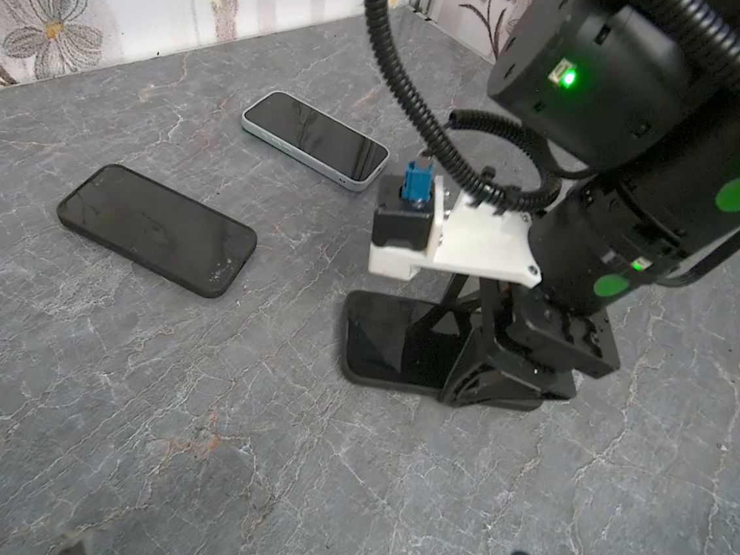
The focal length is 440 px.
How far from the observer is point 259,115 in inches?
18.06

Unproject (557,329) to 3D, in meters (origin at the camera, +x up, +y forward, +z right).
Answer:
(-0.027, 0.250, 0.096)

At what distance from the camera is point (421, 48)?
0.677m

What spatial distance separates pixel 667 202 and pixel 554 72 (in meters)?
0.075

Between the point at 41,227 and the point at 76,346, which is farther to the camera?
the point at 41,227

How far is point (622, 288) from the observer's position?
241 mm

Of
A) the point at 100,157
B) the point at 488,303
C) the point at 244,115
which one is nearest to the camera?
the point at 488,303

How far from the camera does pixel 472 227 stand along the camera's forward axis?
258 millimetres

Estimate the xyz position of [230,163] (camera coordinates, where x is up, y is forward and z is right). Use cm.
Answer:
(10.3, 41.8, -13.7)

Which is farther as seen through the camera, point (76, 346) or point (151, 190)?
point (151, 190)

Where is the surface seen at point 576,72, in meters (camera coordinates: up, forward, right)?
(0.069, 0.182, 0.073)

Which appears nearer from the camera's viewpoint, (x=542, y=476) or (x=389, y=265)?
(x=389, y=265)

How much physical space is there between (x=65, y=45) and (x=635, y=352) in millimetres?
635

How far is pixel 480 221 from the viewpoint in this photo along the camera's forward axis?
26.1cm

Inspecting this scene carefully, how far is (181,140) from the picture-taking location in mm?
421

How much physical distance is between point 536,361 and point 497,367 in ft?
0.071

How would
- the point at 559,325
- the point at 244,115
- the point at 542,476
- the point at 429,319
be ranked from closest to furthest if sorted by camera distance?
the point at 559,325
the point at 542,476
the point at 429,319
the point at 244,115

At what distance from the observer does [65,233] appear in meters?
0.315

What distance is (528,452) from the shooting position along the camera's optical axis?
31.3 cm

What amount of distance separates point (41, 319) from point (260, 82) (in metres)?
0.360

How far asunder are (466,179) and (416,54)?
1.649 ft

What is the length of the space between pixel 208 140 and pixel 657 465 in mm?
450

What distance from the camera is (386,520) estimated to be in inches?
10.07
